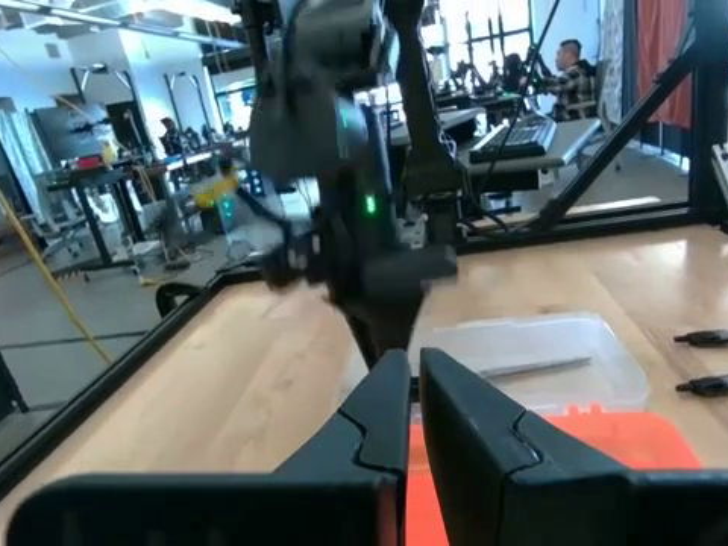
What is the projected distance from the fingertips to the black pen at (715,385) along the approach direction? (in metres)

~0.213 metres

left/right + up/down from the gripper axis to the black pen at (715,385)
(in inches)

9.8 inches to the right; 5.5 inches down

